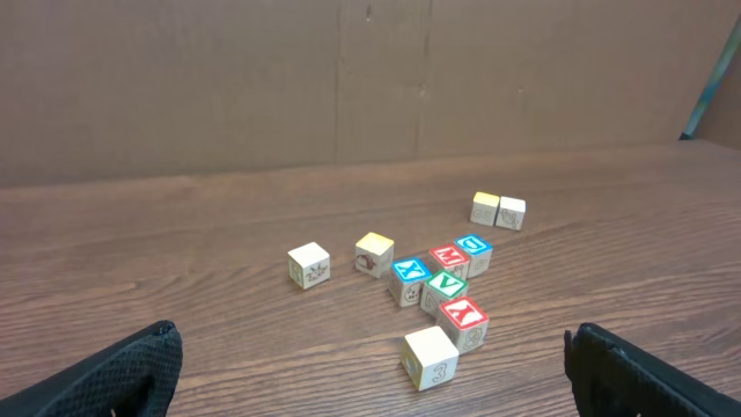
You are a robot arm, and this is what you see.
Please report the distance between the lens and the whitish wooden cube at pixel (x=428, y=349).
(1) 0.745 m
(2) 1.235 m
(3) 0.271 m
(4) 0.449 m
3
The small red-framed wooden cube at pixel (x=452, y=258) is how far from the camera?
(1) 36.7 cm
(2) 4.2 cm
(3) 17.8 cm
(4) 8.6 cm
1
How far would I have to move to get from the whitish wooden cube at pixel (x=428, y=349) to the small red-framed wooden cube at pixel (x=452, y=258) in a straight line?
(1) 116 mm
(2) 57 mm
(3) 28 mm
1
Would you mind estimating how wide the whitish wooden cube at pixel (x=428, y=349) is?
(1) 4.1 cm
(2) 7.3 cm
1
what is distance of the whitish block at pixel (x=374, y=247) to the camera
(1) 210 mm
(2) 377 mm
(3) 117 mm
2
